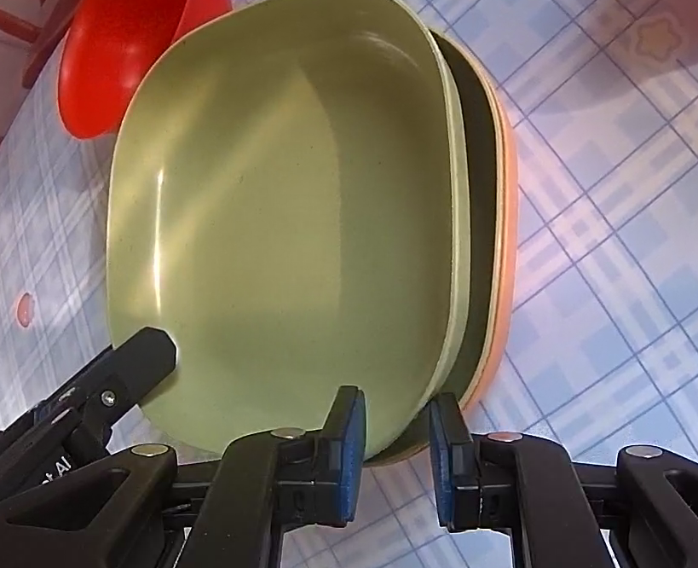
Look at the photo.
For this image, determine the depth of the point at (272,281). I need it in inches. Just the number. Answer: 7.9
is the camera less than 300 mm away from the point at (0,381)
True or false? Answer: false
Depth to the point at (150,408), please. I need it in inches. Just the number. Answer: 8.0
